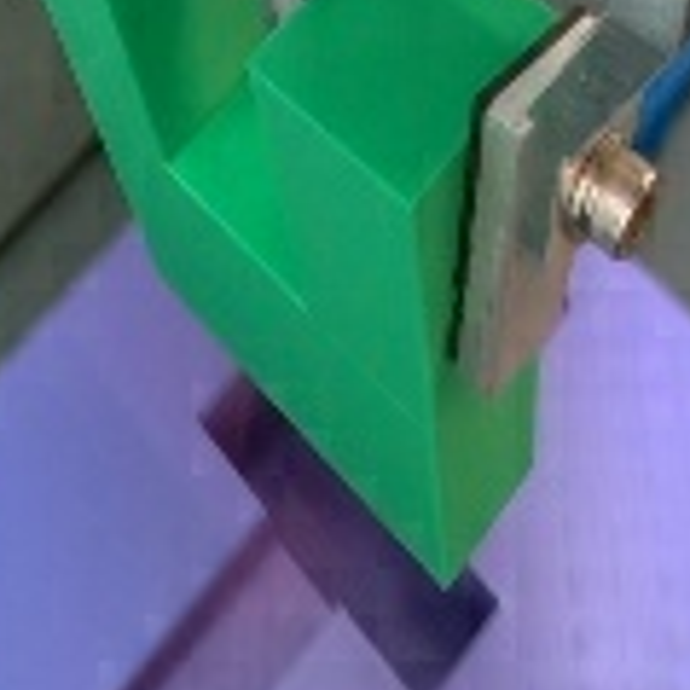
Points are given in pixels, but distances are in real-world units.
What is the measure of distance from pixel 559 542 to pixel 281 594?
3.56 inches

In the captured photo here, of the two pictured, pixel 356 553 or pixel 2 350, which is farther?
pixel 2 350

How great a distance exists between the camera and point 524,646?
262 mm

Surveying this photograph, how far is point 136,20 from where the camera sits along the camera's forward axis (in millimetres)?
170

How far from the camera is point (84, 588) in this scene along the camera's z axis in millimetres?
282

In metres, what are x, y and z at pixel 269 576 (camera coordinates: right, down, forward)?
(-0.025, 0.058, 0.298)

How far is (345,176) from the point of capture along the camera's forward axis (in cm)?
12.7

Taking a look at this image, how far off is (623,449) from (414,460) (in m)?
0.13

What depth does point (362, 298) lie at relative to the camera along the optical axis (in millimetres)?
146

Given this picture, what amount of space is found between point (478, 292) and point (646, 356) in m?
0.18

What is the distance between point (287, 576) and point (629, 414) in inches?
4.60

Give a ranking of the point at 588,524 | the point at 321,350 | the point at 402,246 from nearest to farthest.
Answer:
the point at 402,246, the point at 321,350, the point at 588,524

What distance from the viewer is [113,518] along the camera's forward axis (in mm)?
290

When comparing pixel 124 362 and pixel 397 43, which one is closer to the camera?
pixel 397 43

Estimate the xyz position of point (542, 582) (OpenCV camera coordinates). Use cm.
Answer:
(5.9, 5.4, 26.8)

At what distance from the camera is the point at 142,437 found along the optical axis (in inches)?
11.79

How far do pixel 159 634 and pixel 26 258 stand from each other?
17.7 centimetres

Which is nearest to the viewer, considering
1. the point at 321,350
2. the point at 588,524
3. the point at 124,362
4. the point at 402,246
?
the point at 402,246

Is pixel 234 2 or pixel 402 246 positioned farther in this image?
pixel 234 2

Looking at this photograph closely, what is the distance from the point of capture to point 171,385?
12.03 inches

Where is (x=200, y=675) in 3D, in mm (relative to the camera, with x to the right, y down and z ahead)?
(-47, 80, 288)

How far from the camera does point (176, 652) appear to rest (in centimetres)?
28.5

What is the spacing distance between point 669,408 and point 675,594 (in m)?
0.05
